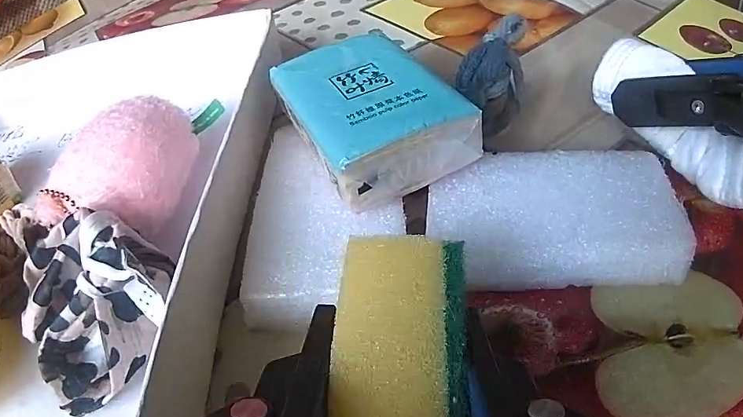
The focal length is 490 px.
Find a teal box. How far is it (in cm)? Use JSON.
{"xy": [384, 123], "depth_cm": 14.4}
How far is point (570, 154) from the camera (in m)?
0.170
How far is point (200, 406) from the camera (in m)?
0.125
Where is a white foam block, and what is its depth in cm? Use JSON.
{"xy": [554, 219], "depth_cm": 14.9}
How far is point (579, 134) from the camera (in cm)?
20.9
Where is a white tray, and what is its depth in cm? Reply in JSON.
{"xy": [30, 109], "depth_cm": 26.1}
